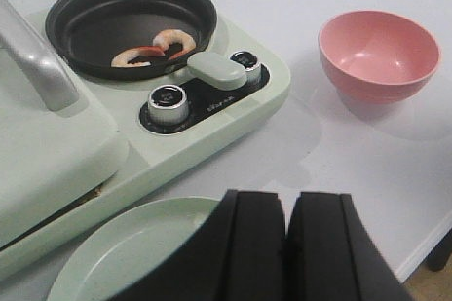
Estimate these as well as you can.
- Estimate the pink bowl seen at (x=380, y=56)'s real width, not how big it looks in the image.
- 13.2 centimetres.
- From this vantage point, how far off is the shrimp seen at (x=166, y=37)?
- 49.2 centimetres.
